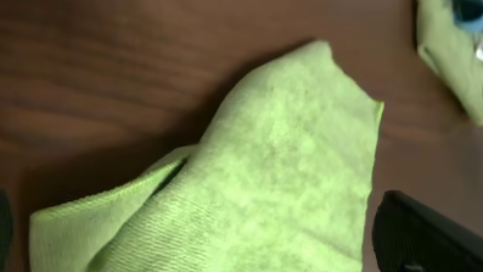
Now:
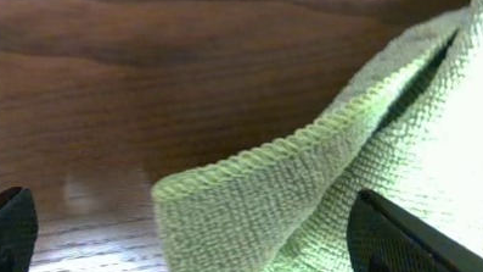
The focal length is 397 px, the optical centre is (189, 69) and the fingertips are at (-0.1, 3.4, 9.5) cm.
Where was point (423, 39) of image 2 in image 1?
[176, 154]
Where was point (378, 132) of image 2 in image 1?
[153, 195]
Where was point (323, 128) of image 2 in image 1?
[126, 189]
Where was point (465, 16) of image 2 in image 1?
[196, 147]
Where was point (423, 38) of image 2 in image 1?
[177, 154]
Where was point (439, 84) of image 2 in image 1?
[181, 176]
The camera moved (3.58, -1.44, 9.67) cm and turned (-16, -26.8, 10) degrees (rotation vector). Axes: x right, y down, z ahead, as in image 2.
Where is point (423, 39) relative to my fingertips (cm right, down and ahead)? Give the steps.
Match in image 1: (176, 154)
Lens distortion: too large to triangulate
Depth by eye ≈ 11.0 cm
Right of the camera = (x - centre x) · depth / focal length = (423 - 189) · 11.0 / 397 = 6.5 cm
Down from the camera = (y - centre y) · depth / focal length = (39 - 69) · 11.0 / 397 = -0.8 cm
Offset = (right, down, depth) - fingertips = (6.5, -0.8, 11.0) - (-0.1, 3.4, 9.5) = (6.6, -4.2, 1.5) cm
Between the fingers? no
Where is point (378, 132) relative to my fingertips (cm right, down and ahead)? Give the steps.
Match in image 1: (153, 195)
Lens distortion: small
Without the rotation = (153, 195) rotated by (16, 26.8, -10) degrees = (358, 71)
Shift in y = 71 - 132 = -61 px
Pixels from centre = 71 - 69 = 2 px
Depth = (focal length · move down - pixels from centre · move ahead) / shift = (397 · (-1.44) - 2 · 9.67) / (-61) = (-571.68 - 19.34) / (-61) = -591.02 / (-61) = 9.7 cm
Right of the camera = (x - centre x) · depth / focal length = (378 - 189) · 9.7 / 397 = 4.6 cm
Down from the camera = (y - centre y) · depth / focal length = (132 - 69) · 9.7 / 397 = 1.5 cm
Offset = (right, down, depth) - fingertips = (4.6, 1.5, 9.7) - (-0.1, 3.4, 9.5) = (4.7, -1.9, 0.2) cm
Between the fingers? maybe
